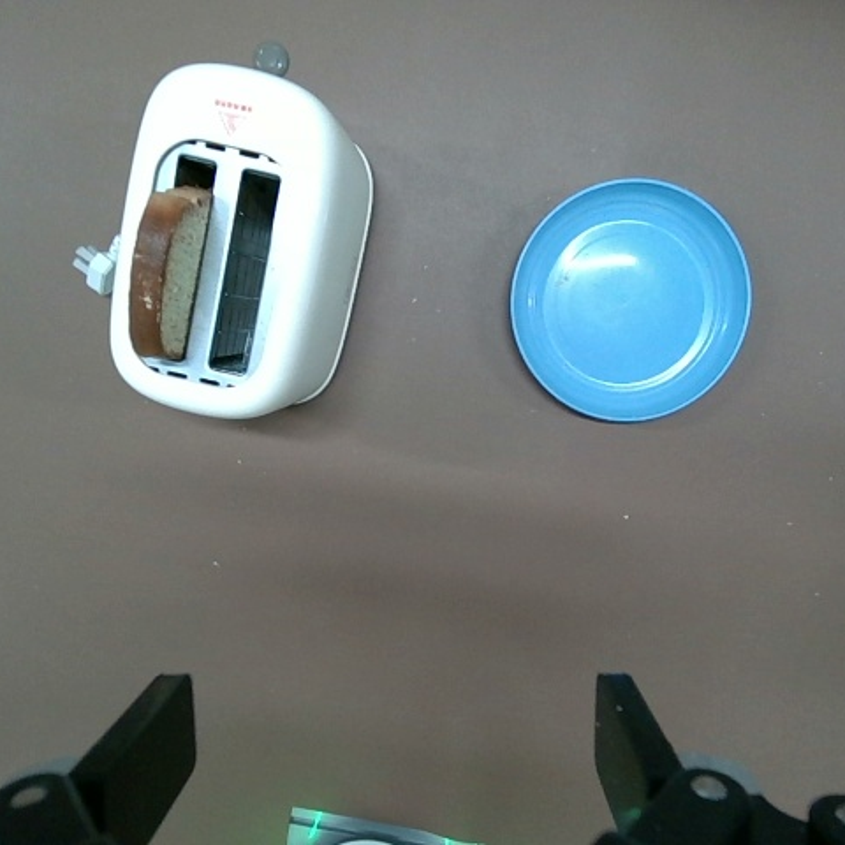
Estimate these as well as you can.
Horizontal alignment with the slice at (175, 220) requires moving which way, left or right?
Left, I think.
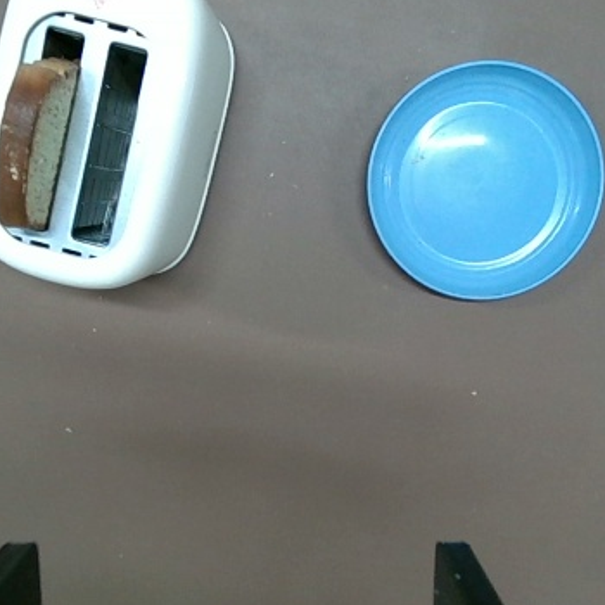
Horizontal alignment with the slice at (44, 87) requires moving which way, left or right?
Left, I think.
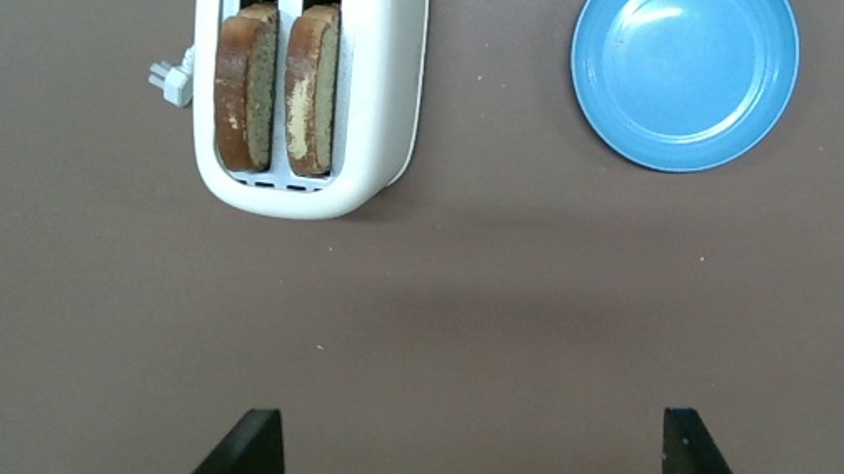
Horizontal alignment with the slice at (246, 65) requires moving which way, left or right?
Left, I think.
